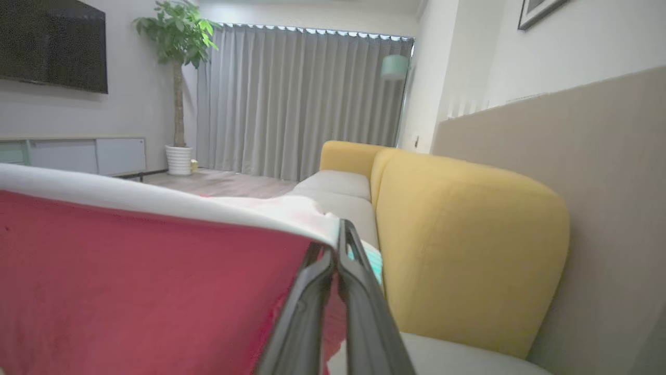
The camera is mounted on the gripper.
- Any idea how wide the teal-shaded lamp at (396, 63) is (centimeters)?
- about 29cm
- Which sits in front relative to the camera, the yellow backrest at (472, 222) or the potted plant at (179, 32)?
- the yellow backrest
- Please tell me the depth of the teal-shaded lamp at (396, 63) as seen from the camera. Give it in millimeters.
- about 2909mm
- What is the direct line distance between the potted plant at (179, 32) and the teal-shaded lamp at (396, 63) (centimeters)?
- about 246cm
